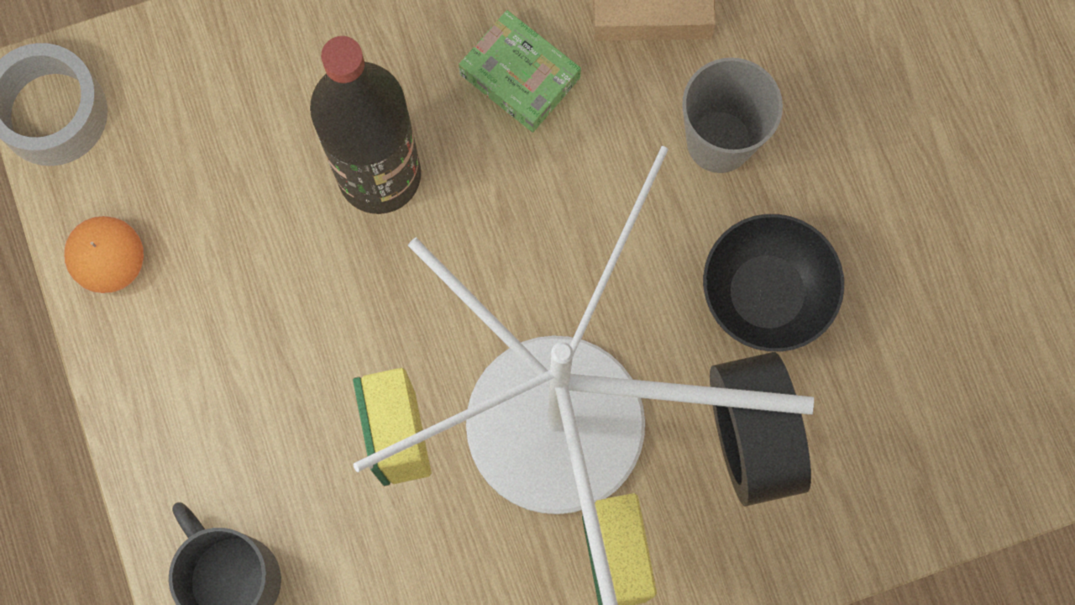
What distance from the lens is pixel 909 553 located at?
143.9cm

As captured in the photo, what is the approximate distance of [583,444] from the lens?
1444 mm

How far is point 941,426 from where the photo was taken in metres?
1.462

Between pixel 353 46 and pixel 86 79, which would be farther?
pixel 86 79

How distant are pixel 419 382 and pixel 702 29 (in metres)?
0.407

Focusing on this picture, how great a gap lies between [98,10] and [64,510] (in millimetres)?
686

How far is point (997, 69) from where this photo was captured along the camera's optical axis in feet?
5.023

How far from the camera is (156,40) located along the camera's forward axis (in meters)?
1.535

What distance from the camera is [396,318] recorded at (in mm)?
1481

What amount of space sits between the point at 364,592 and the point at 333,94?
437mm

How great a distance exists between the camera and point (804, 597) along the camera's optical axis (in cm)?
143.1

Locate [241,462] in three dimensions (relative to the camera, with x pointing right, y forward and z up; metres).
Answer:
(-0.257, 1.454, -0.139)

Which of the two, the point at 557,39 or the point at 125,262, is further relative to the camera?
the point at 557,39

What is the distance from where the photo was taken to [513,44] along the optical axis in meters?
1.503

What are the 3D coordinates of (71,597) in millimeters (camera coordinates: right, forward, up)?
(-596, 2143, -377)

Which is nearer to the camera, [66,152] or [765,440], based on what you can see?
[765,440]

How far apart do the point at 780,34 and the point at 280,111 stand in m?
0.462
